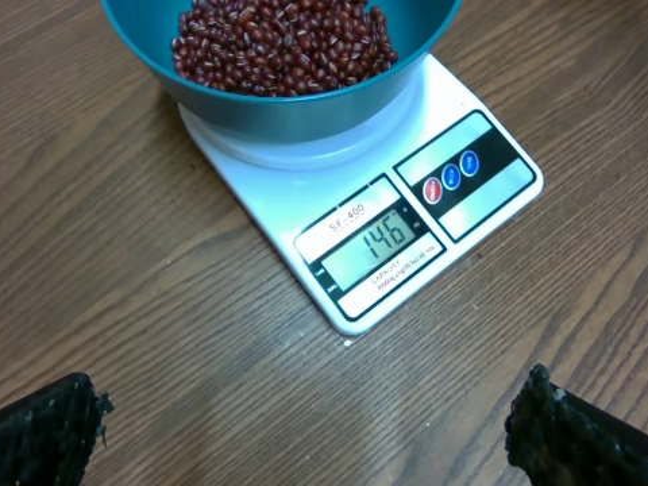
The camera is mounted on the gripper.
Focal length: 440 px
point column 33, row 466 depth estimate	7.5 cm
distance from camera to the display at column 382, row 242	24.0 cm
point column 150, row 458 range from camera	21.7 cm
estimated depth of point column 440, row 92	26.7 cm
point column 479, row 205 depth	25.0 cm
